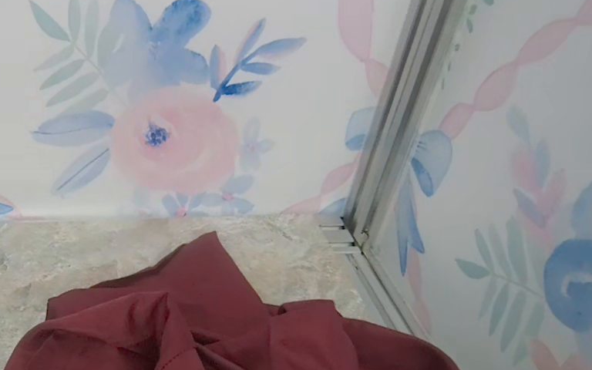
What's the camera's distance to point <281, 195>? 65.1 cm.
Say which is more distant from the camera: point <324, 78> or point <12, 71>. Point <324, 78>.
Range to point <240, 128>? 58.6 cm.
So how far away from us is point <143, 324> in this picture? 30.6 cm.
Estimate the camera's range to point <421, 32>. 57.0 cm.
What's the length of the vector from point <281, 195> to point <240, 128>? 10.5 cm.
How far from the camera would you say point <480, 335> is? 53.1 cm.
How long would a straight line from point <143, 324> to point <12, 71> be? 30.7 cm.
